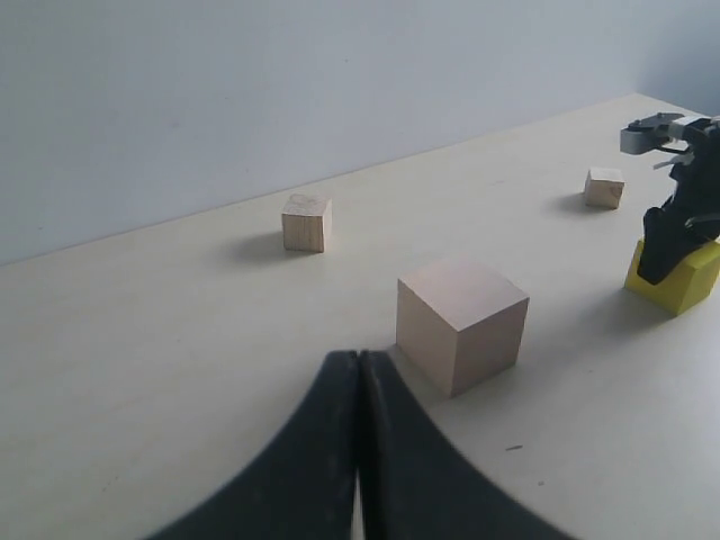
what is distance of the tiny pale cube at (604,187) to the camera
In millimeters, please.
Its depth is about 724 mm.

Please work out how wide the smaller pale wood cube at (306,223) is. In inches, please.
I'd say 2.3 in.

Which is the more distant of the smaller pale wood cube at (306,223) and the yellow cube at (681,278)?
It's the smaller pale wood cube.

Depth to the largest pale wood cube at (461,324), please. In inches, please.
It's 17.1 in away.

